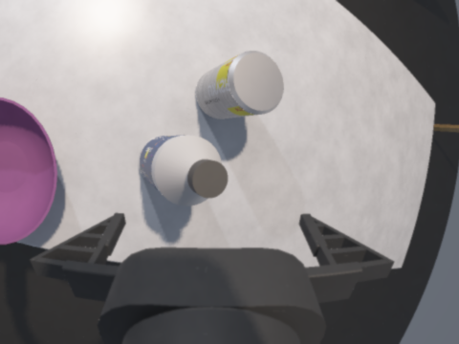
### Side offset from my fingertips to the bottle? (in millimetres) Use a full sentence.
The left/right gap between the gripper fingers and the bottle measures 29mm to the left.

### Side offset from my fingertips to the can? (in millimetres) Use a full sentence.
The left/right gap between the gripper fingers and the can measures 30mm to the right.

### Side offset from my fingertips to point x=326, y=160? (in millimetres) Use a full sentence.
The left/right gap between the gripper fingers and point x=326, y=160 measures 219mm to the right.

### Side offset from my fingertips to point x=135, y=236? (in millimetres) Use a full sentence.
The left/right gap between the gripper fingers and point x=135, y=236 measures 108mm to the left.

### Side offset from my fingertips to point x=324, y=147? (in millimetres) Use a full sentence.
The left/right gap between the gripper fingers and point x=324, y=147 measures 213mm to the right.

### Quick one: depth of the can? (in millimetres) Tell me briefly.
Judging by eye, the can is 274mm from the camera.

